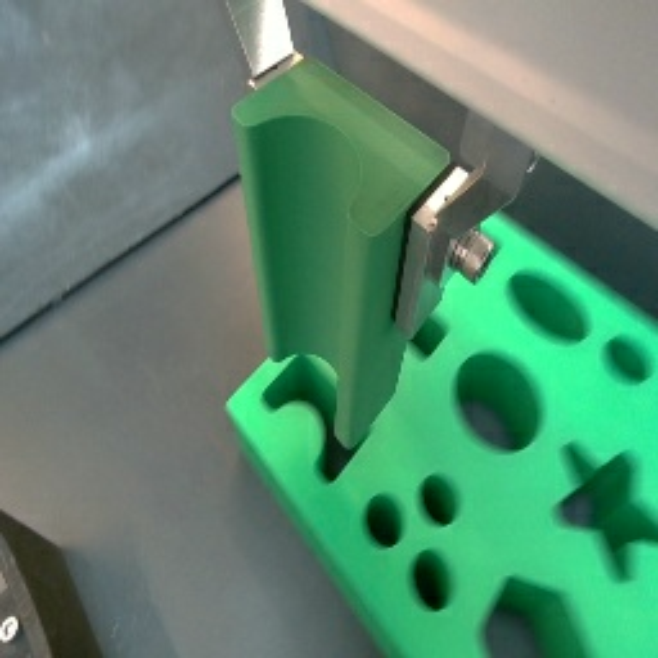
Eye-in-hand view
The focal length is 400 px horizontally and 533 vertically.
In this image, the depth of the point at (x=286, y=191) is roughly 14 centimetres.
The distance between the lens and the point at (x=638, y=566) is 20 centimetres.
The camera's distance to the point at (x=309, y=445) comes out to 24 centimetres.
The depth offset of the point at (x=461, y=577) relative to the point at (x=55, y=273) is -15 centimetres.
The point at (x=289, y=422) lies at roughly 24 centimetres from the camera.
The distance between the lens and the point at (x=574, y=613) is 19 centimetres.
